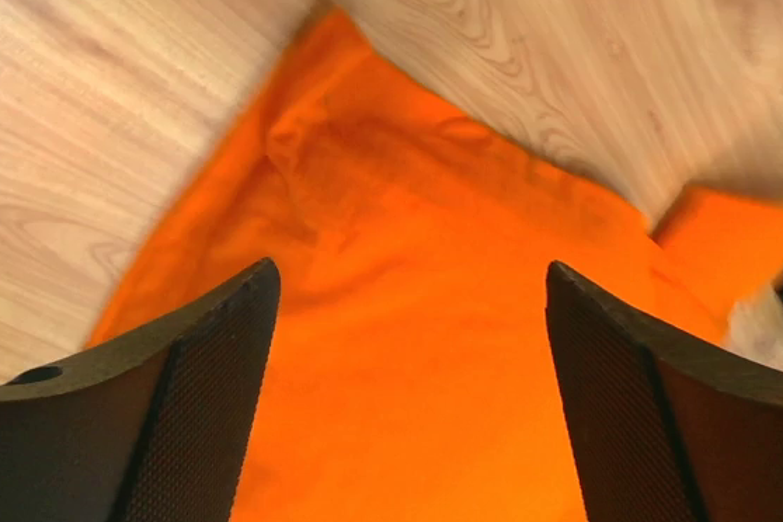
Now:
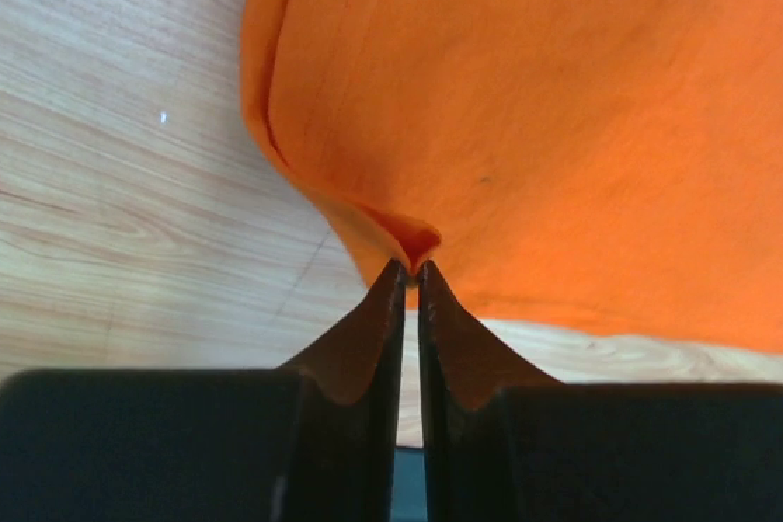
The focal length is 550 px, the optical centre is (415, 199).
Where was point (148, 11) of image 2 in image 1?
[99, 297]
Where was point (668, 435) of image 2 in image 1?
on the gripper
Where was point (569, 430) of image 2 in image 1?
on the gripper
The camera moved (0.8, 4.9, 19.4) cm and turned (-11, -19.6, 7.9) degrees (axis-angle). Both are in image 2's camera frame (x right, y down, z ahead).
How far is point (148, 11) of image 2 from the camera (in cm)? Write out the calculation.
Same point in image 1: (99, 297)
Lens distortion: small
Without the rotation = (99, 297) rotated by (11, 19.6, -7.9) degrees = (326, 209)
Shift in y = 209 - 11 = 198 px
Pixels from centre = 209 - 199 = 10 px
Depth = (focal length * move down - pixels from centre * move ahead) / shift = (550 * 4.9 - 10 * 19.4) / 198 = (2695 - 194) / 198 = 2501 / 198 = 12.6 cm
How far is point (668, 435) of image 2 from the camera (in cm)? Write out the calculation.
Same point in image 1: it moves with the camera, so can't triangulate
Depth: about 3.1 cm
